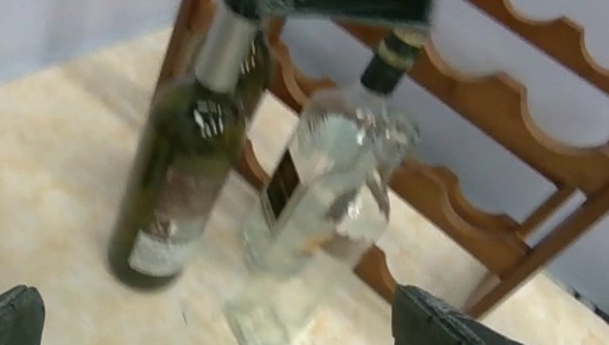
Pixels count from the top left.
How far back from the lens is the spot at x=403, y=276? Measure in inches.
27.3in or so.
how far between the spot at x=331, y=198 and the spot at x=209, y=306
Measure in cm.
It's about 19.1cm.
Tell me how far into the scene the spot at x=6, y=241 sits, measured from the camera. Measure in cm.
Roughly 51.1cm from the viewpoint.
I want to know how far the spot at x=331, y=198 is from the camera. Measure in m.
0.443m.
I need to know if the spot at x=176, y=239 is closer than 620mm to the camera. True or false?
true
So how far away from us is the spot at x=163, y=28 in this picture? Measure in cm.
Around 85.1cm.
